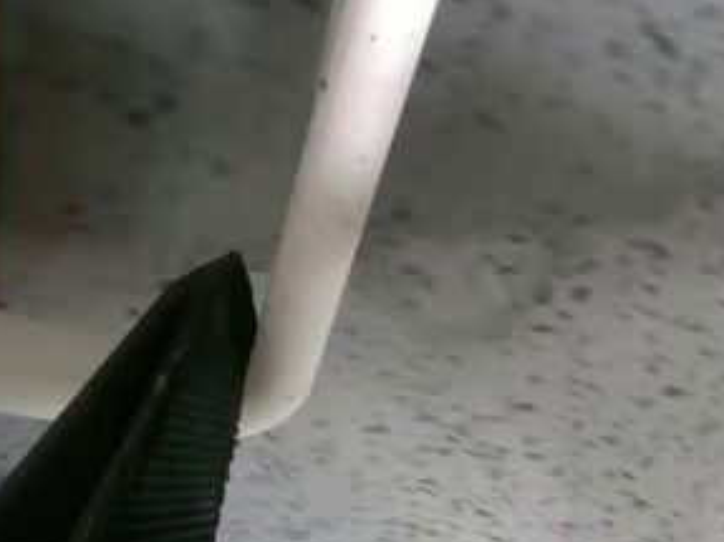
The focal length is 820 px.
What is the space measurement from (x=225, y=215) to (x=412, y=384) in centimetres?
5.0

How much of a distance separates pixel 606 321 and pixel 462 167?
0.043 meters

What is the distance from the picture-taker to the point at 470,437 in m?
0.171

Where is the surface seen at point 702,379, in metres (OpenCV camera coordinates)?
(0.070, 0.022, 0.159)

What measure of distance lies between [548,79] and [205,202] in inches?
2.36

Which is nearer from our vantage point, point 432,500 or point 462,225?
point 462,225

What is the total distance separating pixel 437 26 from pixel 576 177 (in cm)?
3.4

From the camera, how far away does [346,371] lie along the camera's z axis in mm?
162

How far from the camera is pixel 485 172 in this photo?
13.6cm

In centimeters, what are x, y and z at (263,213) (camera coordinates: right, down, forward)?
(-1.6, -1.0, 14.3)

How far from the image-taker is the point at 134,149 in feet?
0.453

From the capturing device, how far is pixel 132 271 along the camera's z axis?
15.2cm

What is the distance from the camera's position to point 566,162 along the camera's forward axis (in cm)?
13.4

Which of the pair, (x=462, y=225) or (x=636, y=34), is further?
(x=462, y=225)

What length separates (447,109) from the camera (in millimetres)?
130

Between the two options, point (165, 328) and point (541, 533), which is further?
point (541, 533)

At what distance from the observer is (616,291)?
0.148 m
